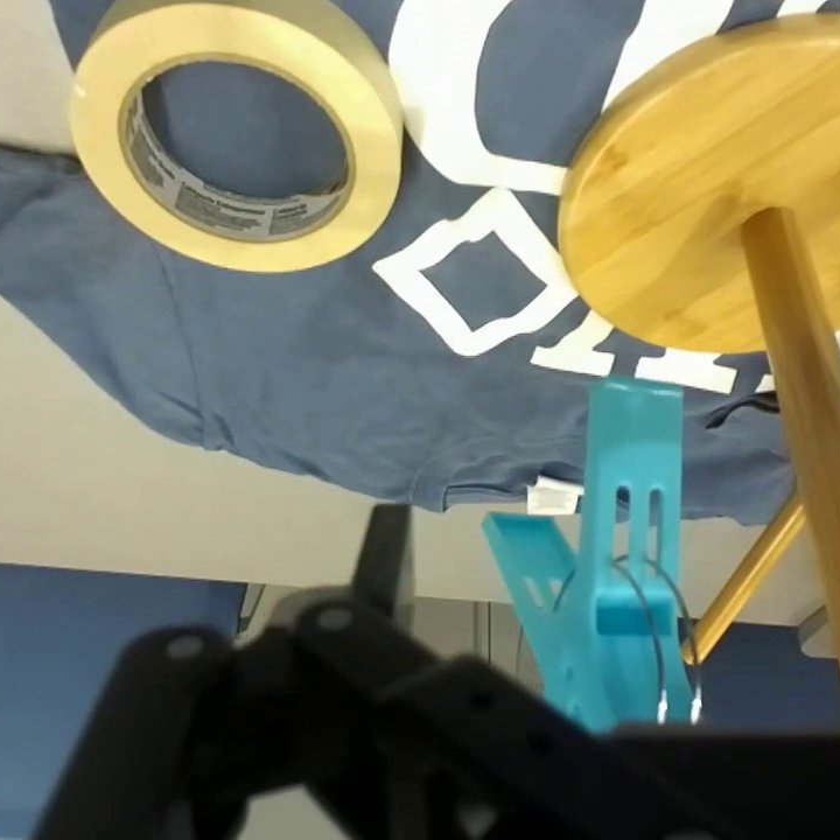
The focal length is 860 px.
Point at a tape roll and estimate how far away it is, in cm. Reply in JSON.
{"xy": [296, 39], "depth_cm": 26.5}
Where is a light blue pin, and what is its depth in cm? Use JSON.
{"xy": [596, 604], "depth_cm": 19.9}
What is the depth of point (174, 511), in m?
0.58
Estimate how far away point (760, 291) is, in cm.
31.3
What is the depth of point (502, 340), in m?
0.42
